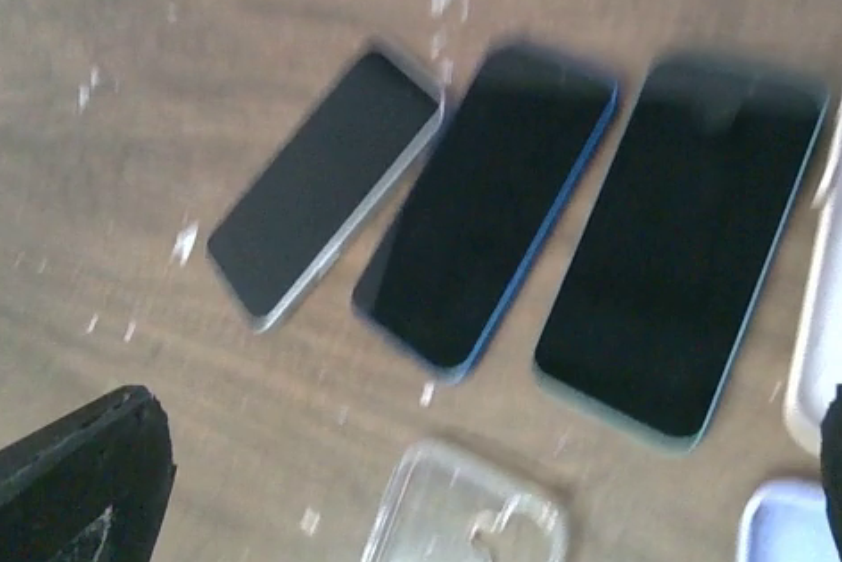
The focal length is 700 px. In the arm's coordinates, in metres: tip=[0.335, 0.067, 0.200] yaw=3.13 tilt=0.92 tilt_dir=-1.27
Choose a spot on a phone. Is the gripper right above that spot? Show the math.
Phone: at (450, 261)
Spot straight below the gripper: (681, 469)
Offset right in the image ≈ -0.089 m
Offset up in the image ≈ 0.085 m
Image right, in the arm's axes = (cos(yaw), sin(yaw)) = (cos(3.13), sin(3.13)) = (-1.000, 0.012)
Image up, in the arm's axes = (-sin(yaw), cos(yaw)) = (-0.012, -1.000)
Move = offset right × image right + offset up × image up = -0.089 × (-1.000, 0.012) + 0.085 × (-0.012, -1.000) = (0.088, -0.086) m
New position = tip + move = (0.335, 0.067) + (0.088, -0.086) = (0.423, -0.019) m
Distance to move = √(0.088² + (-0.086)²) = 0.123 m
Lined up (within 0.02 m)? 0.123 ≥ 0.02, so no
